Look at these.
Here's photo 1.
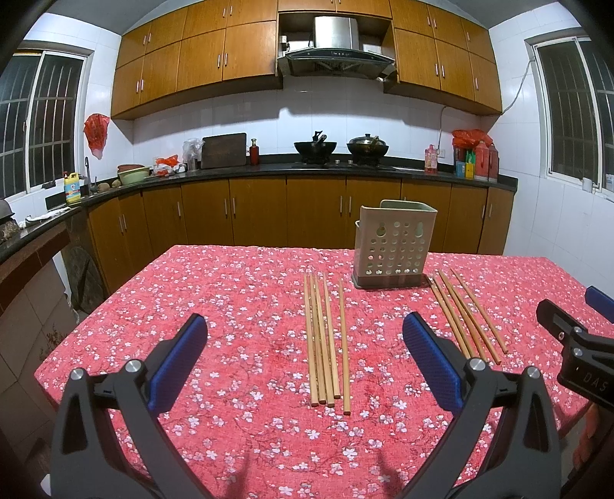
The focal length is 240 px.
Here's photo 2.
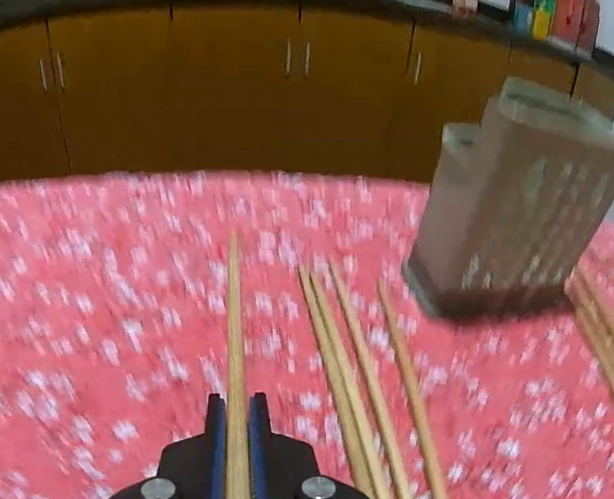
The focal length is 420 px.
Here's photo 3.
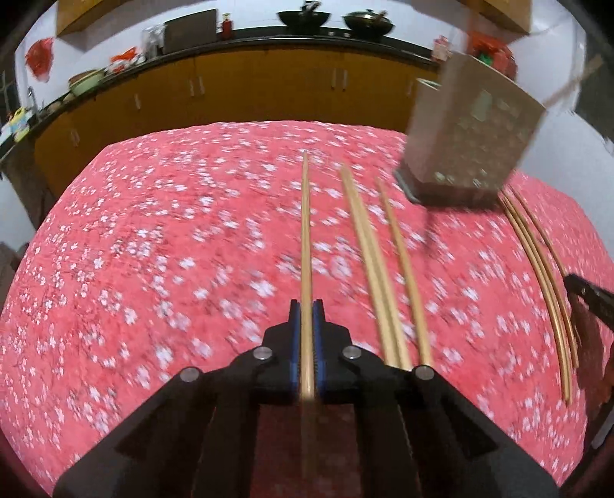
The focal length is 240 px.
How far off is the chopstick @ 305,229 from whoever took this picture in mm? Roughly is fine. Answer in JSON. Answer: {"answer_mm": 166}
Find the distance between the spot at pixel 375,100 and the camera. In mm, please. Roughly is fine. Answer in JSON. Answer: {"answer_mm": 1104}
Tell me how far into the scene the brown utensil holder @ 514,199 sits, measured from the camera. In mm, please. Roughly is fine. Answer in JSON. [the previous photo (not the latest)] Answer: {"answer_mm": 217}
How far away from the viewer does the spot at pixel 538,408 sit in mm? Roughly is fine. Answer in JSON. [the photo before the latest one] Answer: {"answer_mm": 222}
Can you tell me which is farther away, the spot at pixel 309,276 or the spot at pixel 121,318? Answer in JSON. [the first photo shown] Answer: {"answer": "spot at pixel 309,276"}
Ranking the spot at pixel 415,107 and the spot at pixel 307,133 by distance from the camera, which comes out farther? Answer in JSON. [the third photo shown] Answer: {"answer": "spot at pixel 307,133"}
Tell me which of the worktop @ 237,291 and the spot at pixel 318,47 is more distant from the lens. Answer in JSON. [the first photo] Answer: {"answer": "spot at pixel 318,47"}
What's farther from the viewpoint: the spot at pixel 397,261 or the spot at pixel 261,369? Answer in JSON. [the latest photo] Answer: {"answer": "spot at pixel 397,261"}
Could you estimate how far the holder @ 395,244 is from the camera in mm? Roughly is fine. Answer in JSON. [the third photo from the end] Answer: {"answer_mm": 375}
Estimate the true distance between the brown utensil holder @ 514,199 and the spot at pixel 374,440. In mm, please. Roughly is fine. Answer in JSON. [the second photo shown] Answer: {"answer_mm": 149}
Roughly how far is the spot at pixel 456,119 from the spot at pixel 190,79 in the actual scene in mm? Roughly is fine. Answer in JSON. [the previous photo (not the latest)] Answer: {"answer_mm": 962}
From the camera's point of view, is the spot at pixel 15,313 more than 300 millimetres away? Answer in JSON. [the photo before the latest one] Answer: {"answer": false}
